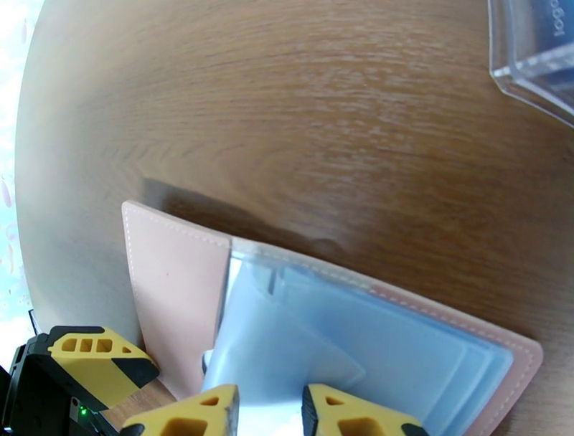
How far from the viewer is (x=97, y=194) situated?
15.0 centimetres

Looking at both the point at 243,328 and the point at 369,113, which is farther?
the point at 243,328

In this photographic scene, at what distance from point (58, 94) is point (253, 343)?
248 mm

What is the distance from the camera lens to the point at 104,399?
5.43 inches

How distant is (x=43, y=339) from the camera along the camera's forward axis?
12.0 cm

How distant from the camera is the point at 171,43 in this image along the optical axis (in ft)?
0.328

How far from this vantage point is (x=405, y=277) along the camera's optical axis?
76mm

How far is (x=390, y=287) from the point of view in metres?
0.078

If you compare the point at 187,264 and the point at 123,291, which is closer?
the point at 187,264

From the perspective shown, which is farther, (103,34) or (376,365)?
(103,34)

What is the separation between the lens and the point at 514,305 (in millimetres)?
61

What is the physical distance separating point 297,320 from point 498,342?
61 millimetres

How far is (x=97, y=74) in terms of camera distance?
0.134m

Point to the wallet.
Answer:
(438, 335)

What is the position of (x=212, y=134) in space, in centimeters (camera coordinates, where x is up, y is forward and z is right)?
(3.6, 9.9, -2.4)

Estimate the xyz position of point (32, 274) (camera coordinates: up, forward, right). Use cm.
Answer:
(-5.5, 32.4, -37.1)

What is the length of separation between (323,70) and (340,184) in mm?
33

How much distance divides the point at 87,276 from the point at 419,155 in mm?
215
